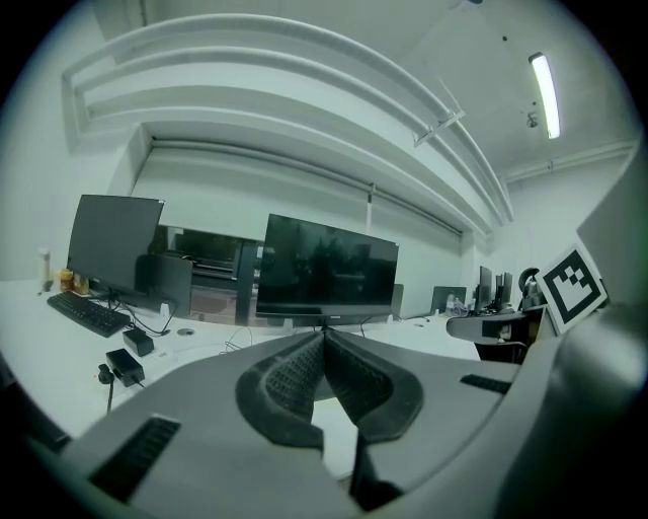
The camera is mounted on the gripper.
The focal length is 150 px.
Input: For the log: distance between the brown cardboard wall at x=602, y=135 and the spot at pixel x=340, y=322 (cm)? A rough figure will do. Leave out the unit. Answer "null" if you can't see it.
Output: null
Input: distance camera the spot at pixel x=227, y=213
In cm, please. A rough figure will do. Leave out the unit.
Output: 82
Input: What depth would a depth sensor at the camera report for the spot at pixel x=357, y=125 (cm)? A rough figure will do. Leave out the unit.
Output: 83
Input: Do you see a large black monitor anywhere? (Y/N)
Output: Y
